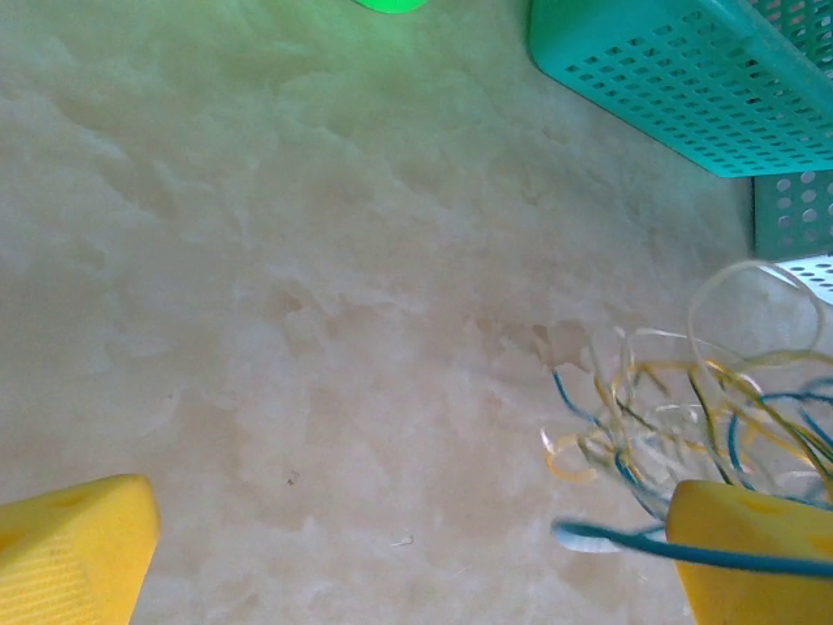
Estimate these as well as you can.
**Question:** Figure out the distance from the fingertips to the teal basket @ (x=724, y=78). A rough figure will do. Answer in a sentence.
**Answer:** The gap is 0.26 meters.

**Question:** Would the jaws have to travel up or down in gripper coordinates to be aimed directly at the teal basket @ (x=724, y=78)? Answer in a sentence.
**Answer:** The gripper should go up.

